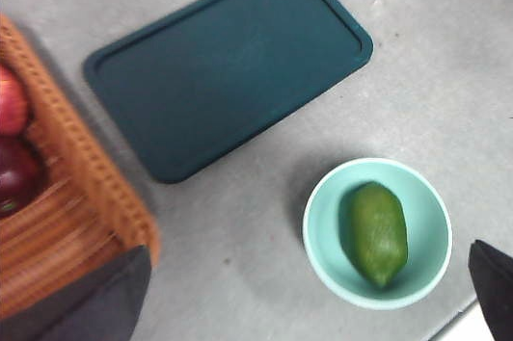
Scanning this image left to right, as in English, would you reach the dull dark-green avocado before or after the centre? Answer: after
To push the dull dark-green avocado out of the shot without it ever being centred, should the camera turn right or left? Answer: left
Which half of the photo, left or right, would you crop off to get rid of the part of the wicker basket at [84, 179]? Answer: left
